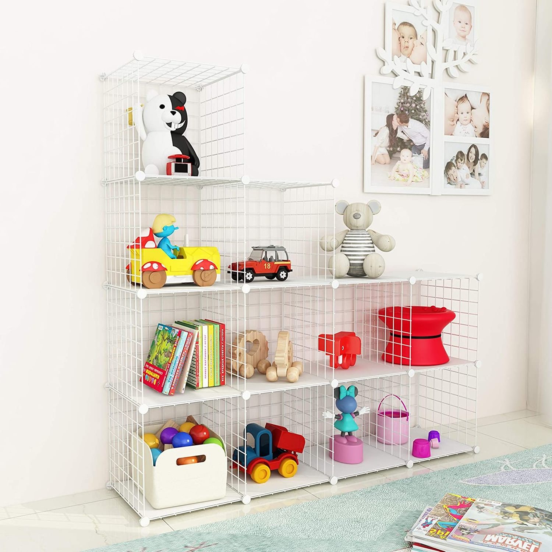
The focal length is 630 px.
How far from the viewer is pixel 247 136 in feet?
8.93

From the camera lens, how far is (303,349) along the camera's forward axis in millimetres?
2865

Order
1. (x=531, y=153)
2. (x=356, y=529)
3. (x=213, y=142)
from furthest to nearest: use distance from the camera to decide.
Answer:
(x=531, y=153), (x=213, y=142), (x=356, y=529)

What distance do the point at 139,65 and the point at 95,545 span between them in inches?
65.4

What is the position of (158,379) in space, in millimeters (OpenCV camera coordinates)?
(-437, 385, 2346)

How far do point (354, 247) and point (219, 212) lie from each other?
61 centimetres

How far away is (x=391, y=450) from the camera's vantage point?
291 centimetres

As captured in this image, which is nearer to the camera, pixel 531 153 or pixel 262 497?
pixel 262 497

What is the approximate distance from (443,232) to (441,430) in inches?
40.8

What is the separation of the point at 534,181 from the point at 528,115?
0.38 meters

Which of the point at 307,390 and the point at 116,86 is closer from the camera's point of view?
the point at 116,86

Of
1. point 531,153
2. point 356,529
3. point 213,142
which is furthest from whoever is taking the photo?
point 531,153

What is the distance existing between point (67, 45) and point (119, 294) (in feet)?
3.15

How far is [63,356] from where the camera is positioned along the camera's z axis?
2424 millimetres

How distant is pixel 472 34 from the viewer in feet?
10.9

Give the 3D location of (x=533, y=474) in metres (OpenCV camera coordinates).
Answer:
(1.08, 0.84, 2.65)

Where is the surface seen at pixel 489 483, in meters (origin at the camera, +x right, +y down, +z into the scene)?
(0.87, 0.84, 2.55)

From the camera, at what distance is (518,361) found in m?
3.67

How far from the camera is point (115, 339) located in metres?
2.51

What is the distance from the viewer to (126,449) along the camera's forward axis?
2541 mm

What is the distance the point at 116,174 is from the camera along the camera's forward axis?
2477 mm

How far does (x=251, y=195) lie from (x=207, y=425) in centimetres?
102

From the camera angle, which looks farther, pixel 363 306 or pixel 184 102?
pixel 363 306
